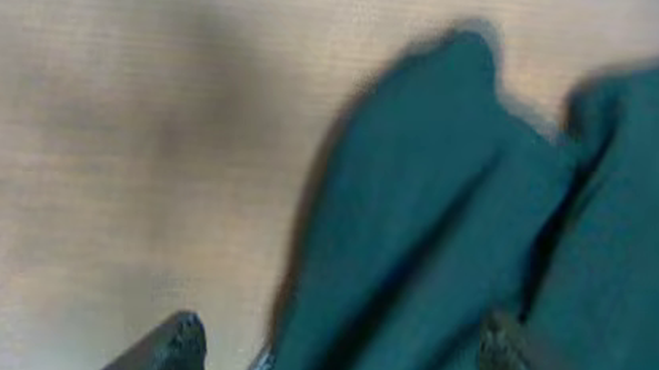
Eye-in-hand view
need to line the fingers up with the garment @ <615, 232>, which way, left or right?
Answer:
right
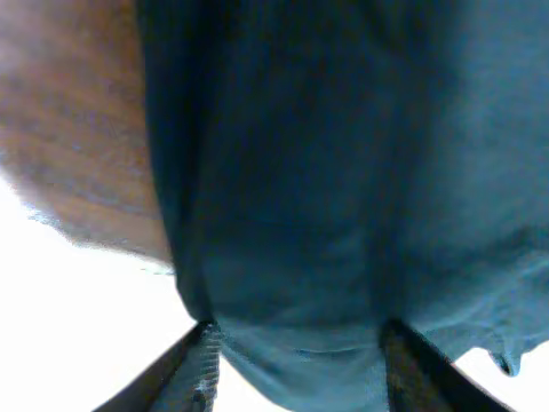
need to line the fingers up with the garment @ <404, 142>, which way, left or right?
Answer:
right
